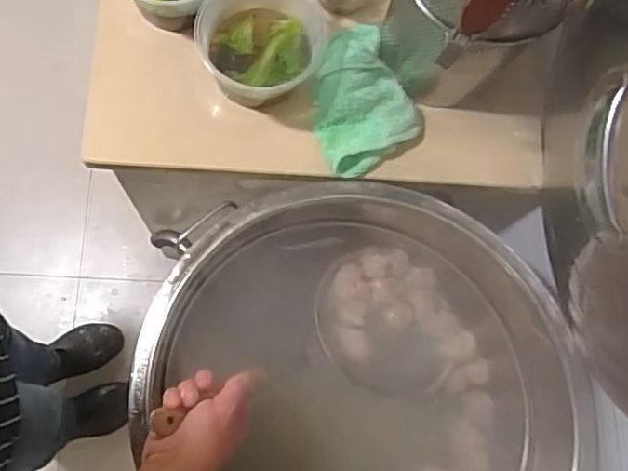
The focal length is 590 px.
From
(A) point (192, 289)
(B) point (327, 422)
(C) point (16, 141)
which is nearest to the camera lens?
(A) point (192, 289)

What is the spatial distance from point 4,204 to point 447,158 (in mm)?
1139

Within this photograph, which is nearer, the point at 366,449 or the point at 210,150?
the point at 210,150

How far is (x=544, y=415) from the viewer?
2.467 feet

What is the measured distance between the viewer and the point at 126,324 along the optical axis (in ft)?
4.306

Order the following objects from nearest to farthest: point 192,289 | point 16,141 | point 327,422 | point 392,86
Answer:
1. point 192,289
2. point 392,86
3. point 327,422
4. point 16,141

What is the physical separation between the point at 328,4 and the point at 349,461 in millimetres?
526

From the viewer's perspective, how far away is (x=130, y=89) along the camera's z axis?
2.131 feet

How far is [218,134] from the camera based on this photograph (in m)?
0.662

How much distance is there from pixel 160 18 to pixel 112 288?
32.76 inches

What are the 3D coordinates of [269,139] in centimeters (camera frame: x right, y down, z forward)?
(-5.2, -10.9, 66.4)

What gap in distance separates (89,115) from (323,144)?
0.868 ft

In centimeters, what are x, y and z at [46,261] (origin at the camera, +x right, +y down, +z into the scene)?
(-63.6, 6.3, 132.9)

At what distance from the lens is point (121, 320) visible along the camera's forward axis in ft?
4.311

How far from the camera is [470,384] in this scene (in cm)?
75.5

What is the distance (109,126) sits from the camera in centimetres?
63.3

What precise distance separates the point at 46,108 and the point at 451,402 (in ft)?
3.997

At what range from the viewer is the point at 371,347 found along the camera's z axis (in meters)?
0.726

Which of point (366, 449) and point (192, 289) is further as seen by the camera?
point (366, 449)

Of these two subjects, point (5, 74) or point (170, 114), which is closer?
point (170, 114)

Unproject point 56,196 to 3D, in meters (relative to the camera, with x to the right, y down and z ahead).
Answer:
(-0.644, -0.095, 1.393)

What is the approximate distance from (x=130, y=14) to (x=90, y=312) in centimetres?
84.9

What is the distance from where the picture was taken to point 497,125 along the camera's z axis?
70.8cm
